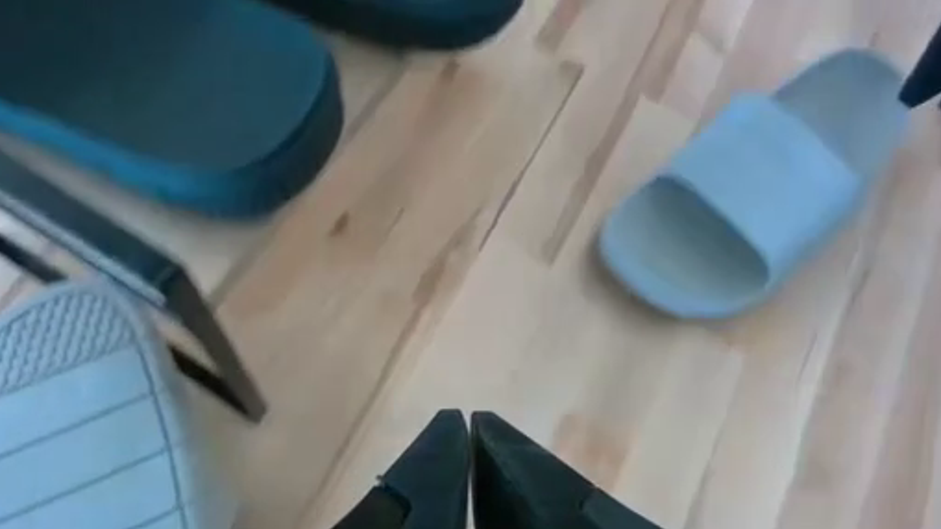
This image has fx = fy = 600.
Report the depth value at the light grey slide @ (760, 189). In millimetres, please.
339 millimetres or so.
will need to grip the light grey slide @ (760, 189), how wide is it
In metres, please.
About 0.095 metres, judging by the image.
